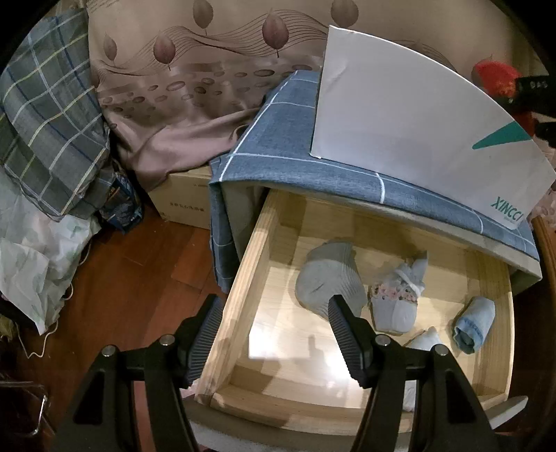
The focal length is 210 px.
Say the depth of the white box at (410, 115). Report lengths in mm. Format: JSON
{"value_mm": 115}
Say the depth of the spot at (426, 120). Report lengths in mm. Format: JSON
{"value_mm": 112}
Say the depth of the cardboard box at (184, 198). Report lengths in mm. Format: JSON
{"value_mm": 558}
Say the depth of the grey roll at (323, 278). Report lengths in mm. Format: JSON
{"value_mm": 229}
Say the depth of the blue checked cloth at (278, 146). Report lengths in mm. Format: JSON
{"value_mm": 181}
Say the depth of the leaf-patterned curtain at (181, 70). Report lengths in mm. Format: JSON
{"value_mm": 363}
